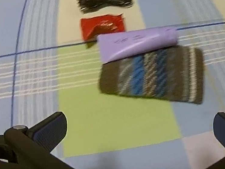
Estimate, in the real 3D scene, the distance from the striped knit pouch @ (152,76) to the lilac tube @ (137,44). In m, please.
0.047 m.
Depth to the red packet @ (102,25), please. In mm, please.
327 mm.
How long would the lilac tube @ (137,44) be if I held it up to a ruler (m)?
0.110 m.
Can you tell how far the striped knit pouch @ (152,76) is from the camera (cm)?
29.3 cm.
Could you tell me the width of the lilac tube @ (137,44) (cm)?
3.3 cm.
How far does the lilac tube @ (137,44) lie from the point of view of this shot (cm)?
30.2 cm.
